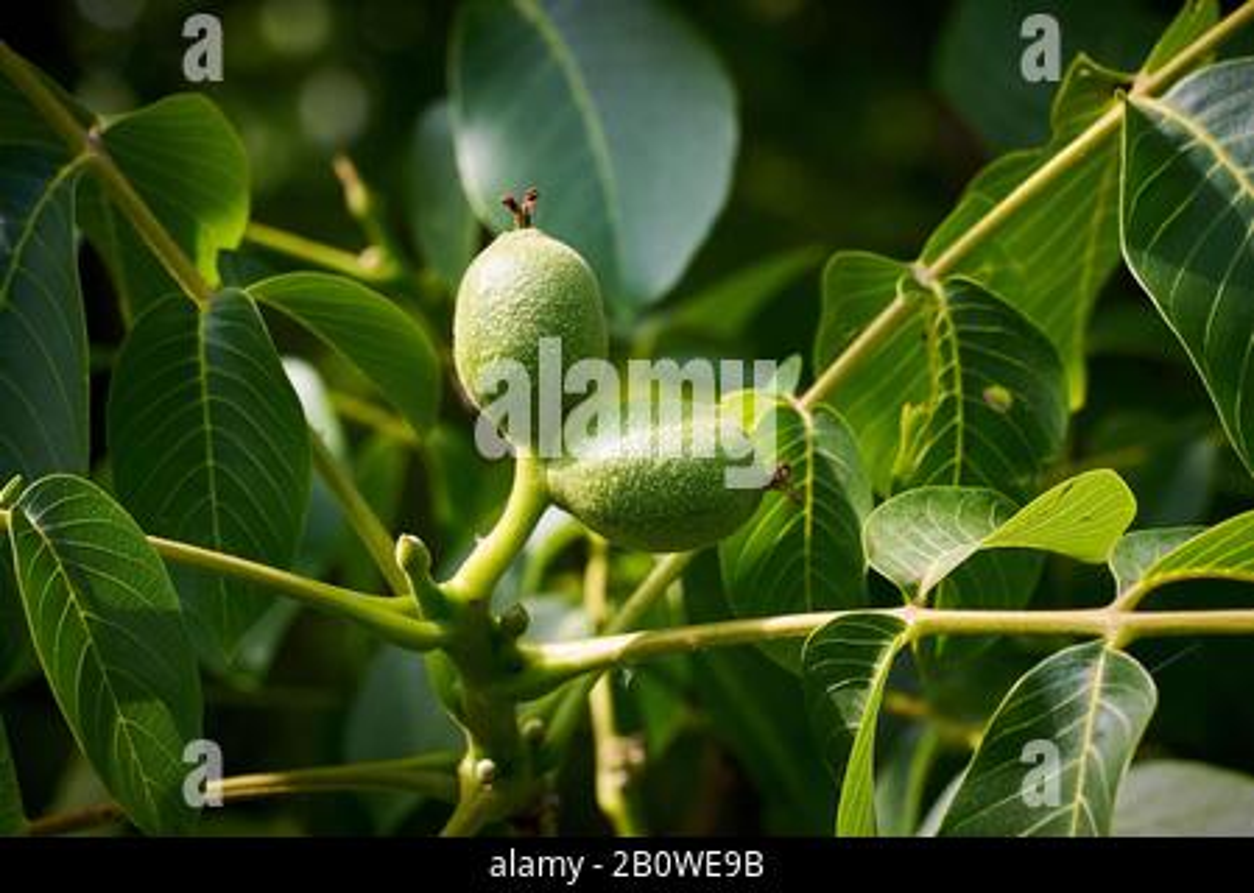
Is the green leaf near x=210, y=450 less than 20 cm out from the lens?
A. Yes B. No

B. No

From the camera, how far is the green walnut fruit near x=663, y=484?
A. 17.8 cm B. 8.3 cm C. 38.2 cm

C. 38.2 cm

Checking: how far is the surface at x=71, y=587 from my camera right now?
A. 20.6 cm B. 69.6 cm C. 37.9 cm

C. 37.9 cm

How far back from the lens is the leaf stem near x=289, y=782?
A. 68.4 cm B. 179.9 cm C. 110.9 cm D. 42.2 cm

D. 42.2 cm

